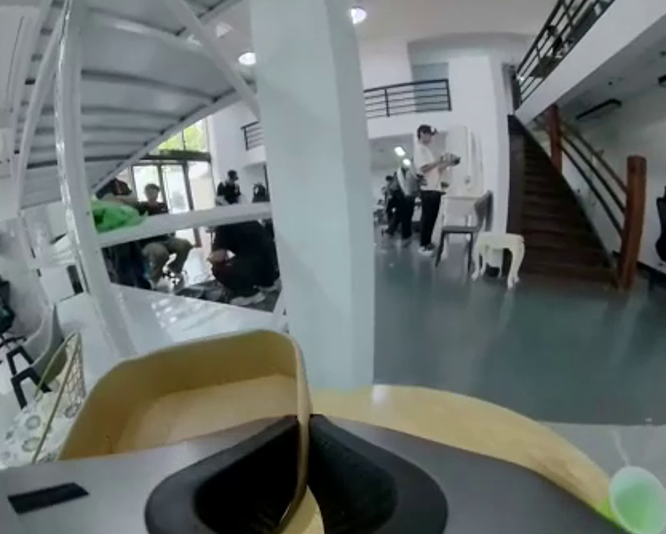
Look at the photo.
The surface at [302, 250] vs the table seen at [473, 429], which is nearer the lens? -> The table seen at [473, 429].
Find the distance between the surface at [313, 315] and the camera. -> 68.3 cm.
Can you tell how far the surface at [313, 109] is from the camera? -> 52.5 cm.
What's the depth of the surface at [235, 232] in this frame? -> 177.0 cm.
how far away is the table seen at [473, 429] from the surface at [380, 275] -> 217.5 cm.
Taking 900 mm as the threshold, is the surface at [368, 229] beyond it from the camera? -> Nope.
